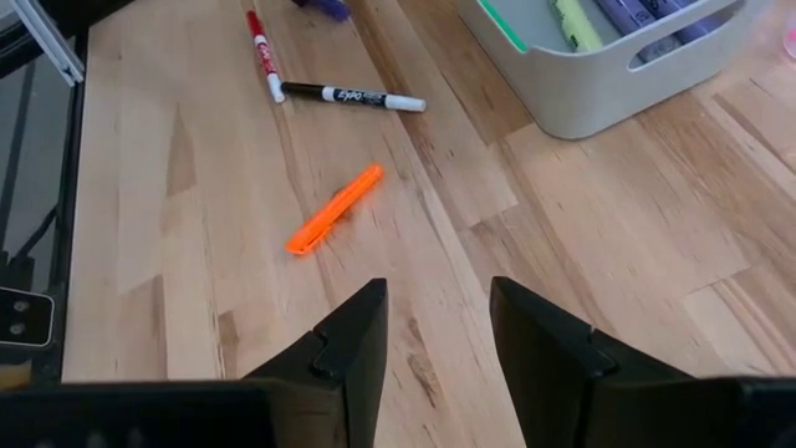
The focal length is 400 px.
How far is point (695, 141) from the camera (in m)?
0.24
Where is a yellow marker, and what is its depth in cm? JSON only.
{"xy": [585, 39], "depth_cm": 26.5}
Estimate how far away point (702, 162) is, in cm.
23.0
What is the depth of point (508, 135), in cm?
27.5
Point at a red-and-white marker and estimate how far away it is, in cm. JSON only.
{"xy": [258, 32], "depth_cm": 39.3}
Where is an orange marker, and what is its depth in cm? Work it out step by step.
Location: (311, 234)
Edges: (291, 252), (381, 168)
Apparent size = sqrt((381 - 291)^2 + (252 - 168)^2) = 123 px
Real size: about 8.6 cm
Distance = focal length * real size / apparent size = 400 * 8.6 / 123 = 28.0 cm
